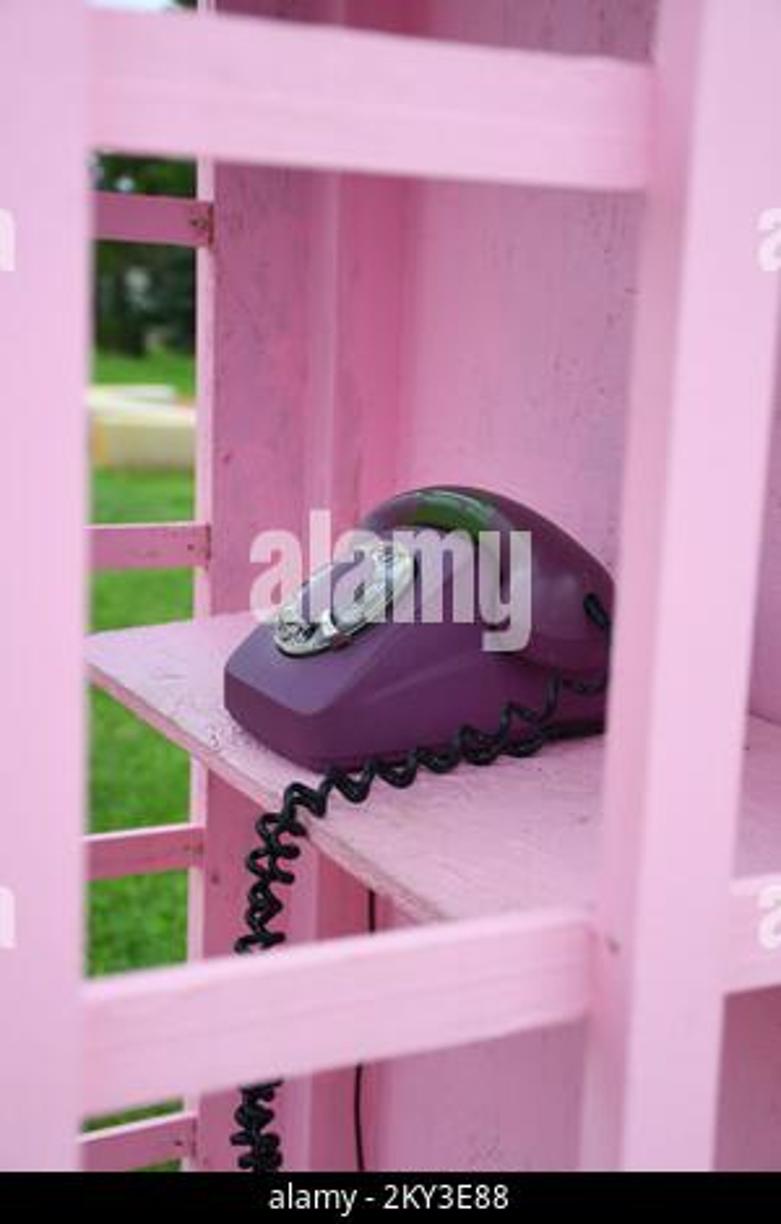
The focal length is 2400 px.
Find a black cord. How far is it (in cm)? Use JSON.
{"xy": [357, 792], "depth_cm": 149.4}
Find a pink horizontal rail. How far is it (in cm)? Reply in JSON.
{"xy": [365, 102], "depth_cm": 103.5}
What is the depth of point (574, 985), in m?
1.131
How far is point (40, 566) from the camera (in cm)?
101.6
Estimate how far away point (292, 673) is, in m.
1.567
